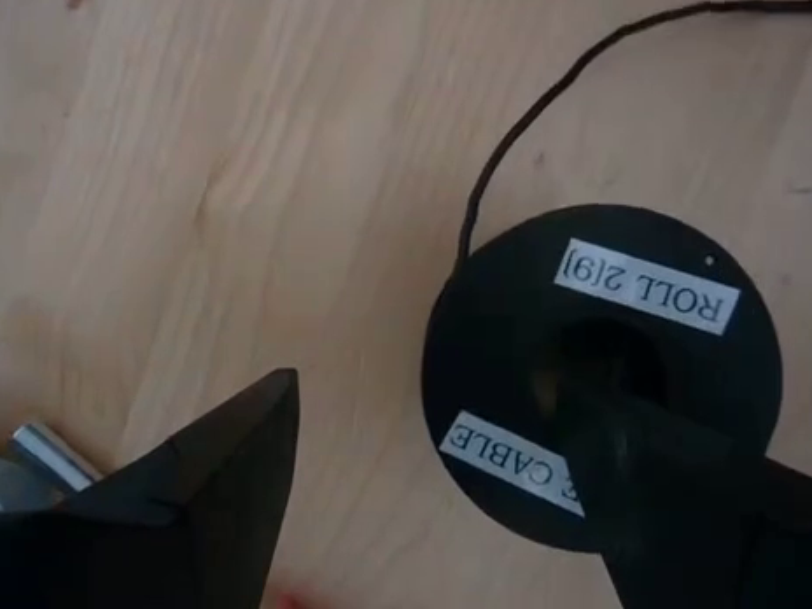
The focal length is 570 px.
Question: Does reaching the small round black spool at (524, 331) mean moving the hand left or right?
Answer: The side of the gripper that the small round black spool at (524, 331) is on is the right.

